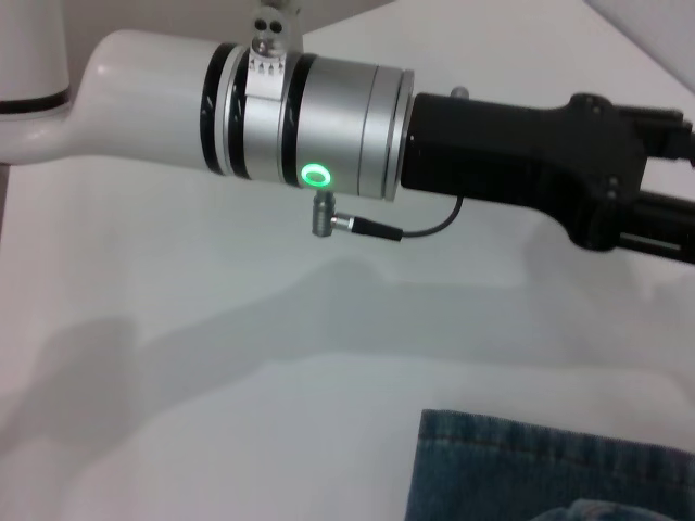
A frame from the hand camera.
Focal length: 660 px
Input: How far from the camera would you say the spot at (230,377) is? Round it.
Output: 43 cm.
Input: Please estimate how far the spot at (230,377) lies from the spot at (39,399). Round it.
Output: 14 cm.
Input: how far is it the spot at (655,452) to the spot at (370,92)
Round it.
Output: 24 cm.
Input: In this picture, how far from the camera is the spot at (655,452)? Round it.
Output: 34 cm.
Input: The spot at (379,45) to the spot at (213,296), how far? Round it.
Output: 31 cm.
Input: Quick one: the spot at (379,45) or the spot at (213,296), which is farther out from the camera?
Output: The spot at (379,45).
Input: In terms of depth, which comes first from the camera: the spot at (370,92) or the spot at (560,360)?
Output: The spot at (370,92).
Input: So how far away from us is the spot at (39,399) in this picture? Round it.
Output: 45 cm.
